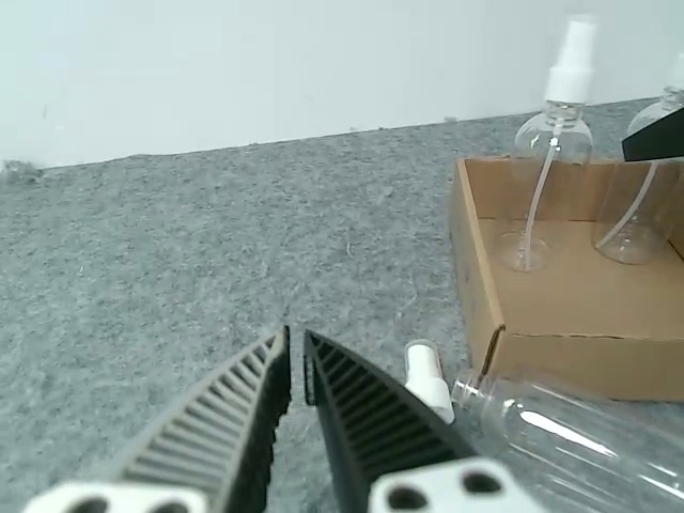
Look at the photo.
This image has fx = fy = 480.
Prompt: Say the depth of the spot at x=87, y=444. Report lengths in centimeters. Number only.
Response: 22.5

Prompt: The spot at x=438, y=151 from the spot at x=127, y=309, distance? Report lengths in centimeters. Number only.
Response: 25.9

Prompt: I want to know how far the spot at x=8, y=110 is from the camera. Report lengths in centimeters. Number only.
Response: 38.7

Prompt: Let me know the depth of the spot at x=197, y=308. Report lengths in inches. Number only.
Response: 10.9

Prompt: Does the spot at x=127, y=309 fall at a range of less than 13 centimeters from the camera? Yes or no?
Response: No

